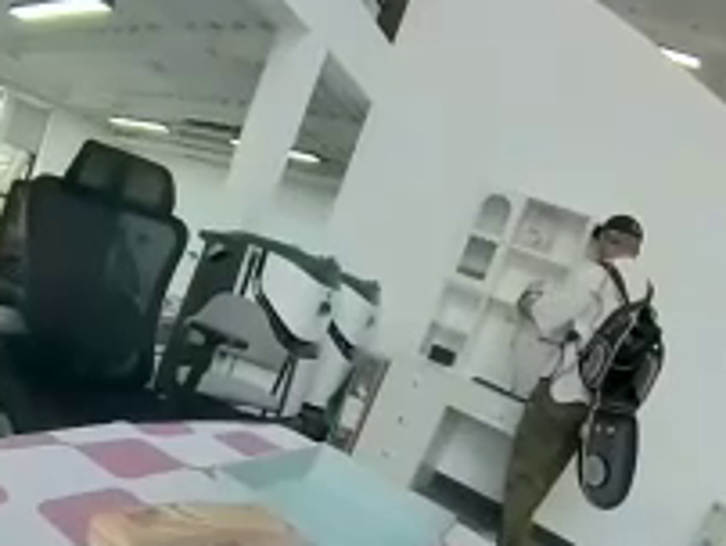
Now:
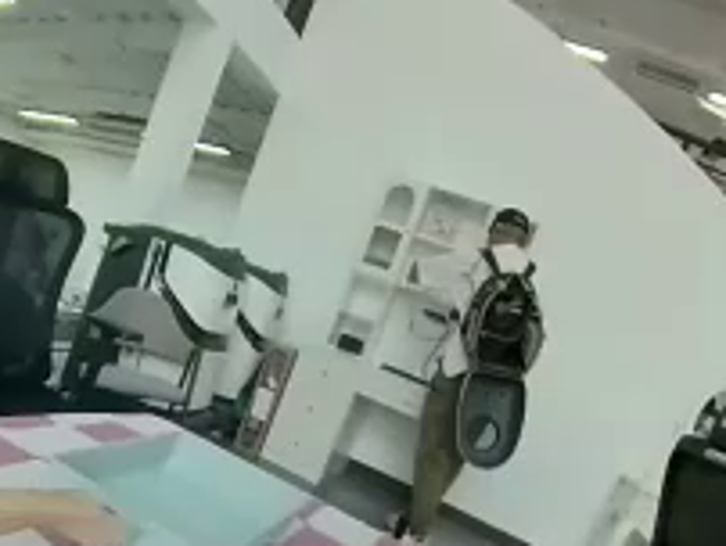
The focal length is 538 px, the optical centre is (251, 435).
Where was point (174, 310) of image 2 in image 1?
[269, 317]
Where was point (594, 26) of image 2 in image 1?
[688, 32]
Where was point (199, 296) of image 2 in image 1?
[293, 303]
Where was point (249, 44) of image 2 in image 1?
[342, 52]
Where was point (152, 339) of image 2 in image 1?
[253, 345]
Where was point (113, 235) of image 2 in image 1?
[208, 241]
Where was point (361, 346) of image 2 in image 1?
[452, 358]
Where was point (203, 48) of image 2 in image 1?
[296, 56]
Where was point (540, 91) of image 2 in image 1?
[635, 99]
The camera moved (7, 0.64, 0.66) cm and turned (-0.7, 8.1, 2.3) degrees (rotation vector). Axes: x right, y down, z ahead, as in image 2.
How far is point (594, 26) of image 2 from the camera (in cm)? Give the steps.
Match in image 1: (688, 32)
Lens distortion: too large to triangulate
Depth ≈ 443.9 cm
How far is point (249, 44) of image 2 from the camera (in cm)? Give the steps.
Match in image 1: (342, 52)
Lens distortion: too large to triangulate
Depth ≈ 298.4 cm
